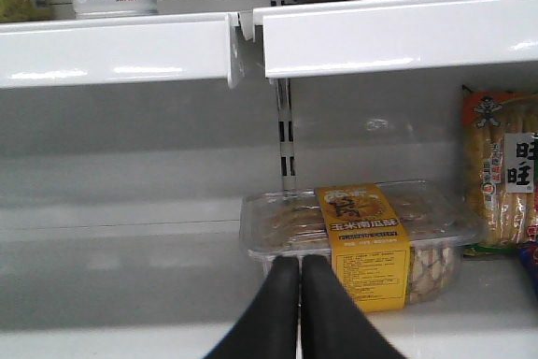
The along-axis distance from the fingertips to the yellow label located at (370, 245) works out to 27.0 centimeters.
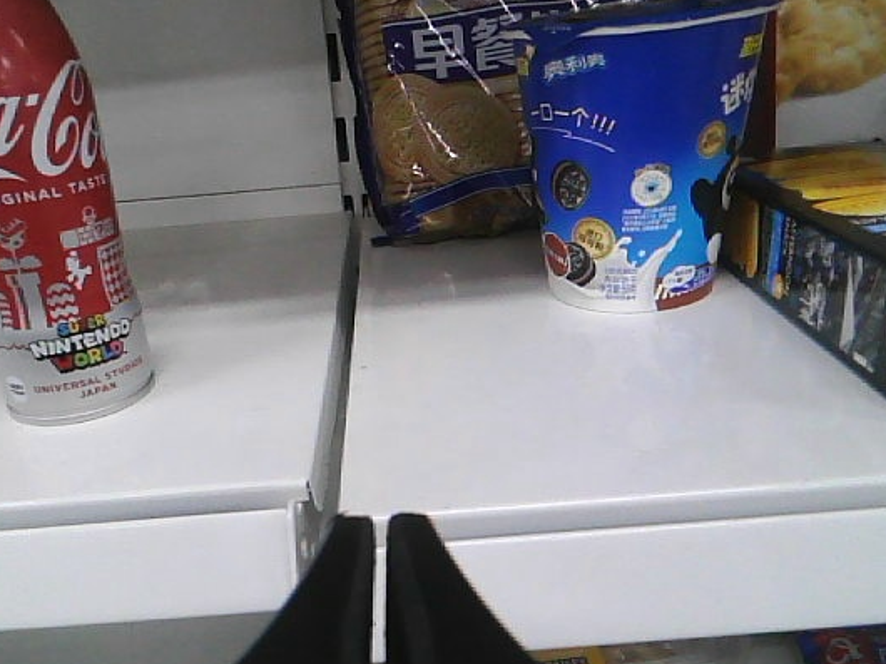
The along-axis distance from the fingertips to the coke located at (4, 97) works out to 15.6 centimeters.
